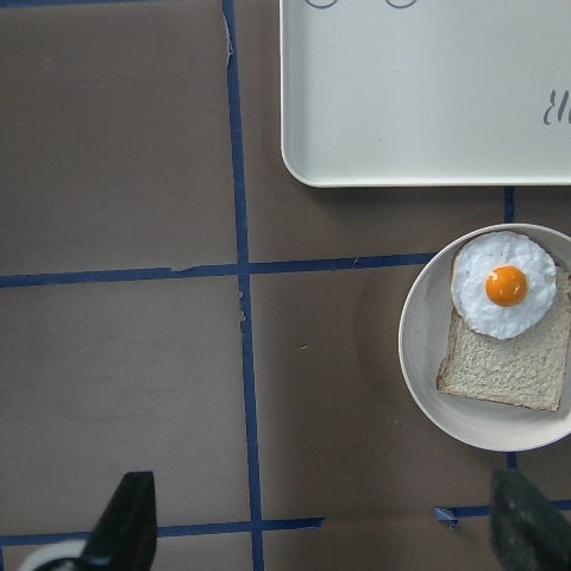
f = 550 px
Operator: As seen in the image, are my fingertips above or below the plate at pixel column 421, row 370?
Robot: In the image, the fingertips are below the plate at pixel column 421, row 370.
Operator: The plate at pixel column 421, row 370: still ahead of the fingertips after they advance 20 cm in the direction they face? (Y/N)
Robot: Y
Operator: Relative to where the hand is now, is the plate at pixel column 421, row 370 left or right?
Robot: It's right for the plate at pixel column 421, row 370.
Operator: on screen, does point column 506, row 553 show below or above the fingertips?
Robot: Point column 506, row 553 appears below the fingertips in the image.
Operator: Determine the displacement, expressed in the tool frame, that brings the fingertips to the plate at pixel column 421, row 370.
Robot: The gripper should go 11.8 cm right, 5.2 cm down and 32.9 cm forward.
